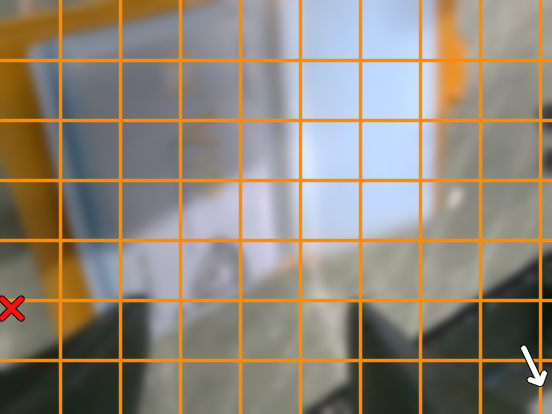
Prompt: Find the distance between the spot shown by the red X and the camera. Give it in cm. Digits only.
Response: 17.0

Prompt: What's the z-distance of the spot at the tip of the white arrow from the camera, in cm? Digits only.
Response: 42.9

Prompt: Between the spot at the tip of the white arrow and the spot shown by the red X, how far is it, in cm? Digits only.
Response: 38.3

